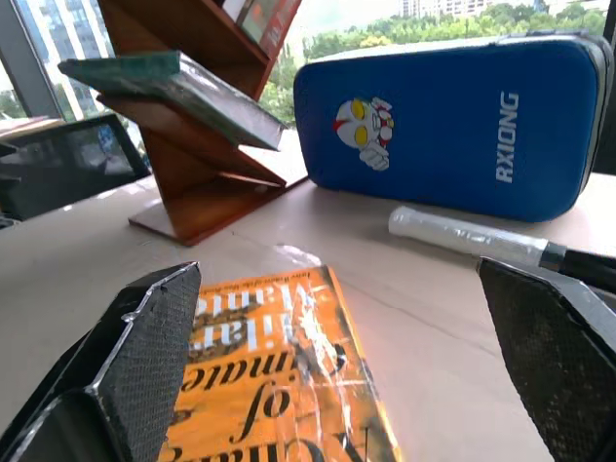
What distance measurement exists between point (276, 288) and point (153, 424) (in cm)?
28.1

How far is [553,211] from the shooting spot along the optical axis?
1.273ft

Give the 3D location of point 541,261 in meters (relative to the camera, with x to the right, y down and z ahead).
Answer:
(0.200, 0.026, 0.332)

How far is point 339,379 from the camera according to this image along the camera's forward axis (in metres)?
0.252

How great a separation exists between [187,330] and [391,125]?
409 millimetres

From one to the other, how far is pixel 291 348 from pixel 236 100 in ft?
0.863

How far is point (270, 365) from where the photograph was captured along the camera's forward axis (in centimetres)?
27.1

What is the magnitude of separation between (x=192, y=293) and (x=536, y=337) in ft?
0.256

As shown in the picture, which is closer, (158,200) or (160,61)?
(160,61)

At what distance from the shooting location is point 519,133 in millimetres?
372

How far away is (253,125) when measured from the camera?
42.5 centimetres

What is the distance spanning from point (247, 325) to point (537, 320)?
263mm

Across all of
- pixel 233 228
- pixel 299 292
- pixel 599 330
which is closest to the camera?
pixel 599 330

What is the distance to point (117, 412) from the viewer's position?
0.060 m

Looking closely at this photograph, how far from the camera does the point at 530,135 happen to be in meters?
0.367

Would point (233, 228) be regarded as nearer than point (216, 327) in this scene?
No

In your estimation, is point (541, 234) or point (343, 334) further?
point (541, 234)

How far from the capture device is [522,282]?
83 millimetres

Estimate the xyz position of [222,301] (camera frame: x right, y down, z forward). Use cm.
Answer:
(-7.6, 6.3, 34.5)

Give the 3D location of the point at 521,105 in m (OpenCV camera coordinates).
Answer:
(0.199, -0.117, 0.361)

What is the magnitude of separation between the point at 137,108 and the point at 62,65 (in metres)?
0.099

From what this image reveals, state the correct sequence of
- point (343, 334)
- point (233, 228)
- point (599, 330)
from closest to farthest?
point (599, 330) → point (343, 334) → point (233, 228)

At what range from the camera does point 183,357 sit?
0.090 m
